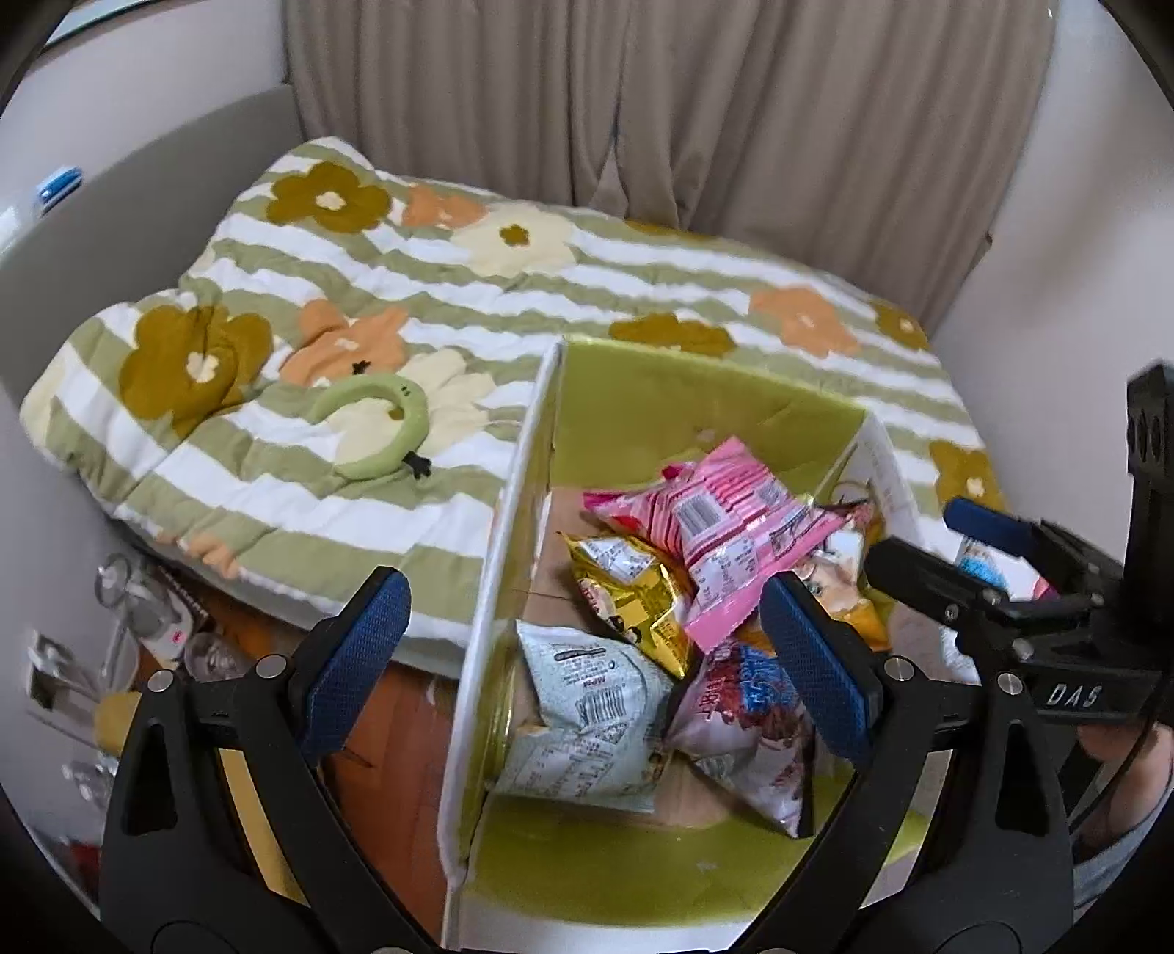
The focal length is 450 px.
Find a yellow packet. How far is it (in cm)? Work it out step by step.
Location: (629, 584)
Edge pixels: (606, 622), (664, 558)
Size in pixels = √((664 - 606)² + (622 - 558)²) = 86 px
True size ≈ 5.0 cm
Distance from the camera = focal length · true size / size in pixels = 450 · 5.0 / 86 = 26.2 cm
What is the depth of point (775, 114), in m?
0.844
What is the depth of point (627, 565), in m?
0.255
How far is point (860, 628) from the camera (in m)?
0.240
